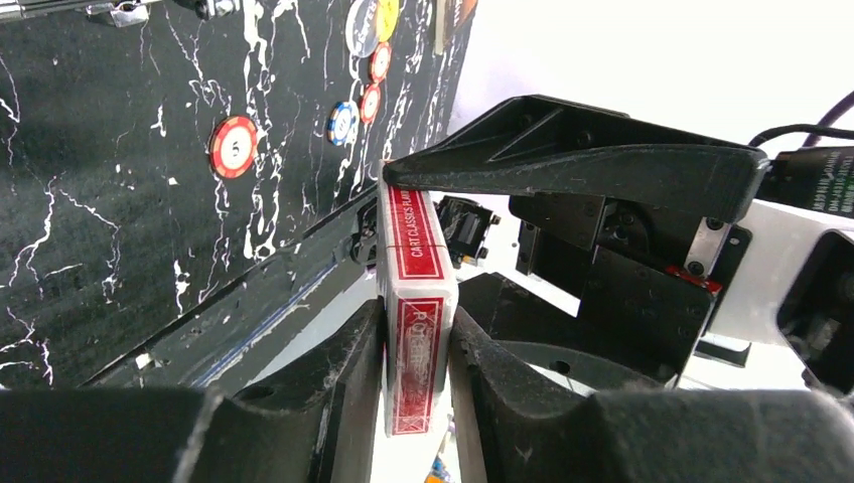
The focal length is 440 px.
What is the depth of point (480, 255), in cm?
54.9
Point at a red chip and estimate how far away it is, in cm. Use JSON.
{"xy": [233, 146], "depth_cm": 27.3}
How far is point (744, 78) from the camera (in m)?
0.636
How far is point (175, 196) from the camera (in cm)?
24.7
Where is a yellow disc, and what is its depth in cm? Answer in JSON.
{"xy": [390, 25], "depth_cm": 41.4}
